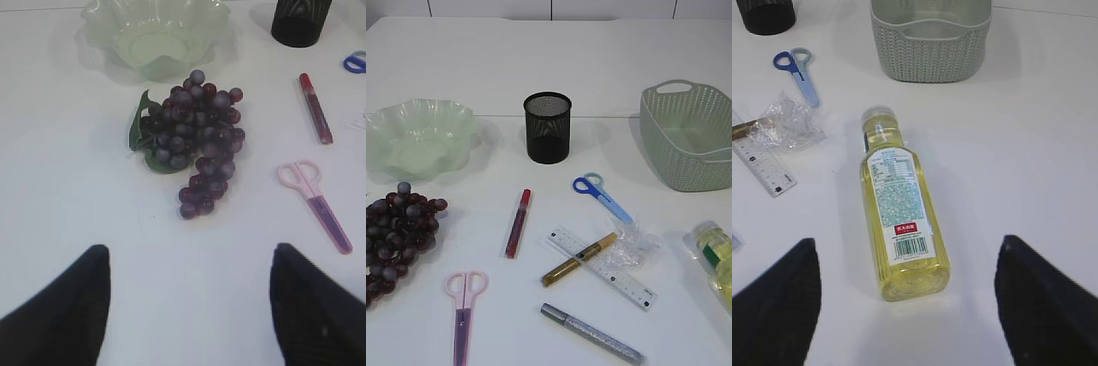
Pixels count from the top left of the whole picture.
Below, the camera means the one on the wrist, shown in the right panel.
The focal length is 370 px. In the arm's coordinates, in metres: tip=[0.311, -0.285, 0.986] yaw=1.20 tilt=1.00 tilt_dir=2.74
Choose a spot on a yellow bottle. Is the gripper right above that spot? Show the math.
Yellow bottle: pixel (897, 207)
Spot straight below the gripper: (891, 347)
Offset right in the picture ≈ 0.003 m
Offset up in the picture ≈ 0.100 m
Picture right, in the arm's axes = (cos(yaw), sin(yaw)) = (cos(1.20), sin(1.20)) = (0.362, 0.932)
Picture up, in the arm's axes = (-sin(yaw), cos(yaw)) = (-0.932, 0.362)
Move = offset right × picture right + offset up × picture up = 0.003 × (0.362, 0.932) + 0.100 × (-0.932, 0.362) = (-0.092, 0.039) m
New position = tip + move = (0.311, -0.285) + (-0.092, 0.039) = (0.219, -0.246) m
Distance to move = √((-0.092)² + 0.039²) = 0.100 m
Lined up (within 0.02 m)? 0.100 ≥ 0.02, so no
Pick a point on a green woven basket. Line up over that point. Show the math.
Green woven basket: pixel (932, 39)
Spot straight below the gripper: (891, 347)
Offset right in the picture ≈ 0.044 m
Offset up in the picture ≈ 0.324 m
Picture right, in the arm's axes = (cos(yaw), sin(yaw)) = (cos(1.20), sin(1.20)) = (0.362, 0.932)
Picture up, in the arm's axes = (-sin(yaw), cos(yaw)) = (-0.932, 0.362)
Move = offset right × picture right + offset up × picture up = 0.044 × (0.362, 0.932) + 0.324 × (-0.932, 0.362) = (-0.286, 0.158) m
New position = tip + move = (0.311, -0.285) + (-0.286, 0.158) = (0.025, -0.127) m
Distance to move = √((-0.286)² + 0.158²) = 0.327 m
Already lined up (within 0.02 m)? 0.327 ≥ 0.02, so no
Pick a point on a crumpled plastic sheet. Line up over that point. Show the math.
Crumpled plastic sheet: pixel (788, 122)
Spot straight below the gripper: (891, 347)
Offset right in the picture ≈ -0.126 m
Offset up in the picture ≈ 0.248 m
Picture right, in the arm's axes = (cos(yaw), sin(yaw)) = (cos(1.20), sin(1.20)) = (0.362, 0.932)
Picture up, in the arm's axes = (-sin(yaw), cos(yaw)) = (-0.932, 0.362)
Move = offset right × picture right + offset up × picture up = -0.126 × (0.362, 0.932) + 0.248 × (-0.932, 0.362) = (-0.277, -0.028) m
New position = tip + move = (0.311, -0.285) + (-0.277, -0.028) = (0.034, -0.313) m
Distance to move = √((-0.277)² + (-0.028)²) = 0.278 m
Already lined up (within 0.02 m)? 0.278 ≥ 0.02, so no
